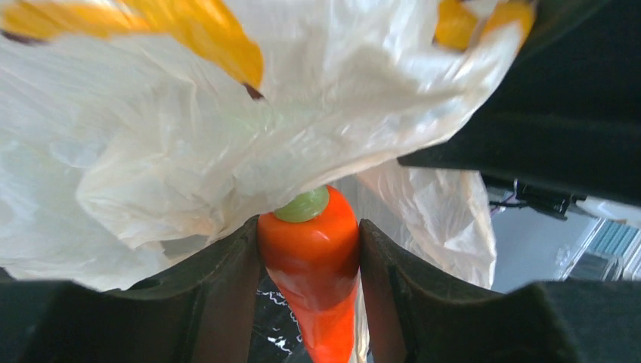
The depth of the toy carrot @ <311, 265> is 12.0 cm.
As the crow flies, the spot at <326, 319> to the toy carrot @ <311, 265> is 4.5 cm.
The distance of the spot at <285, 286> from the spot at <601, 174> is about 11.0 cm.
The distance from the camera to the spot at <285, 286> is 13.4 cm.
Of the spot at <345, 237> and the spot at <601, 174>, the lower depth value goes to the spot at <601, 174>.
Between the spot at <620, 154> and the spot at <286, 207>, the one that lies farther from the camera is the spot at <286, 207>.
